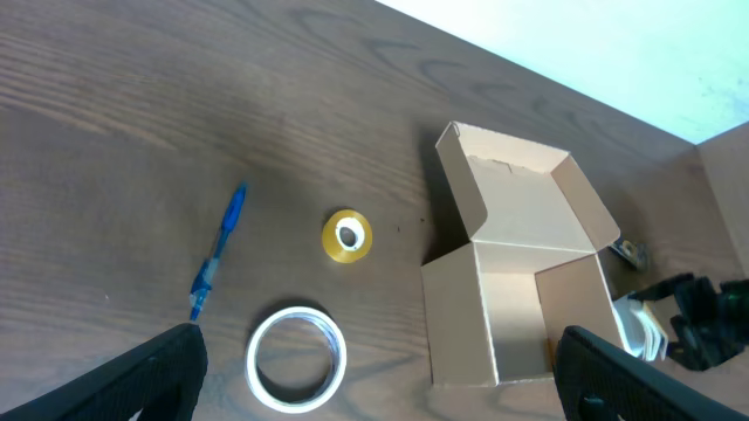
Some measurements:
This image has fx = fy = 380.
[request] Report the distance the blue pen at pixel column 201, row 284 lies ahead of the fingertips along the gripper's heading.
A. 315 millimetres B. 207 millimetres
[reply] B
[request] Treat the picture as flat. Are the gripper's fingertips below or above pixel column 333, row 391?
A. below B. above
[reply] B
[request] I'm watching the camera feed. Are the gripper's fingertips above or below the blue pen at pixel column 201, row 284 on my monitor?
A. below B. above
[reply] A
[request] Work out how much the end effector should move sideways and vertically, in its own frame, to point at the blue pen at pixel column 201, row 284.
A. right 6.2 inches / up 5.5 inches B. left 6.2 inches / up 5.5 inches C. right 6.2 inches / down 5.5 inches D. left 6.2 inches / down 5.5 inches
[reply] D
